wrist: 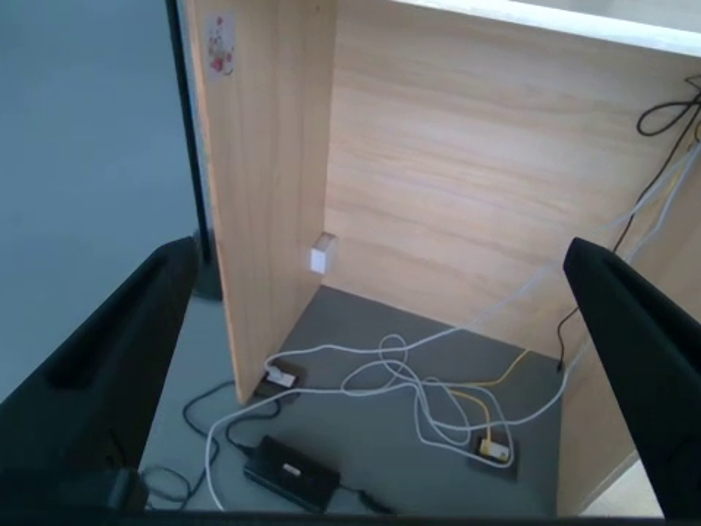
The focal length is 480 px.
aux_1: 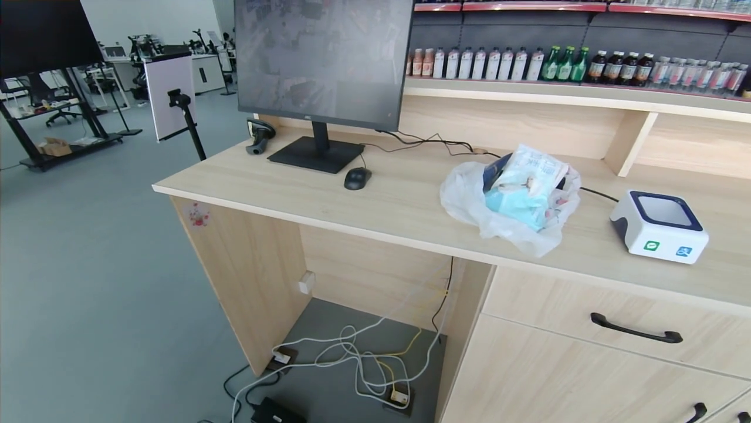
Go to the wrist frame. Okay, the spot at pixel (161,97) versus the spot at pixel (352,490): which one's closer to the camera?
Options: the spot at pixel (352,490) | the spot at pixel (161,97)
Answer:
the spot at pixel (352,490)
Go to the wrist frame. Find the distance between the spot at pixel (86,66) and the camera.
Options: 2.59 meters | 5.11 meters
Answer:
2.59 meters
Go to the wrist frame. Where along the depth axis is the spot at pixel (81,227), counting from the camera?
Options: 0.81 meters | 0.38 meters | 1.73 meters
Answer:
1.73 meters
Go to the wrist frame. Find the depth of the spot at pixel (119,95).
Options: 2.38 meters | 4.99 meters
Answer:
2.38 meters
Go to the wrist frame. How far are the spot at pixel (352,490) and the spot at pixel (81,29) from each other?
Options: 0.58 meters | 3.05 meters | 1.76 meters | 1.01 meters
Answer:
3.05 meters
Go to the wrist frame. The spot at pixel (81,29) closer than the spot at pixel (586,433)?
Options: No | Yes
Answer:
No
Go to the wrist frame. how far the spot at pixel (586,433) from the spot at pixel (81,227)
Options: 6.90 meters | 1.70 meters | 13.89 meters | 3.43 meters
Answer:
1.70 meters
